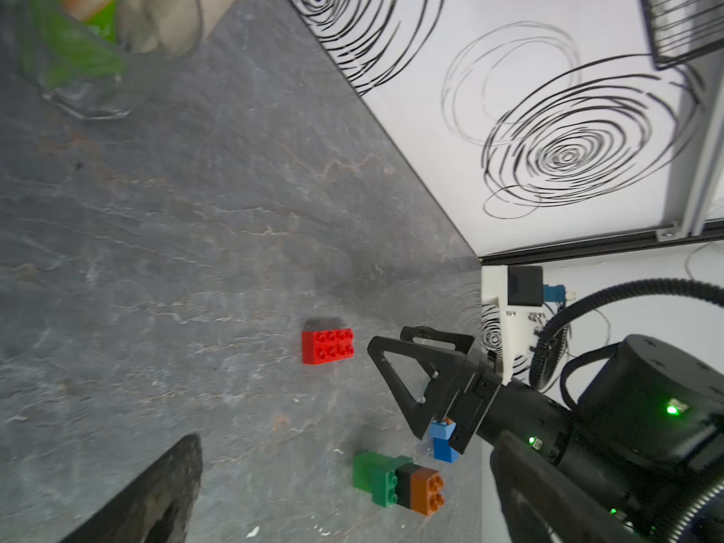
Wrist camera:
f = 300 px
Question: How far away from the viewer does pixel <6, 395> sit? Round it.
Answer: About 15 cm from the camera.

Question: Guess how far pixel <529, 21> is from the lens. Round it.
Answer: 41 cm.

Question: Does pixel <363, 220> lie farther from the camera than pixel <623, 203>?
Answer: No

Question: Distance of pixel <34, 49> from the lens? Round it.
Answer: Maybe 15 cm.

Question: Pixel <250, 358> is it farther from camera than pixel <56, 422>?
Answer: Yes

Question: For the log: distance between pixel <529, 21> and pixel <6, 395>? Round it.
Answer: That's roughly 61 cm.

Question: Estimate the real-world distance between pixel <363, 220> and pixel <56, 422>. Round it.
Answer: Around 36 cm.

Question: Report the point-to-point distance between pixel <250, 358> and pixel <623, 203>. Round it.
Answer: Straight line: 81 cm.

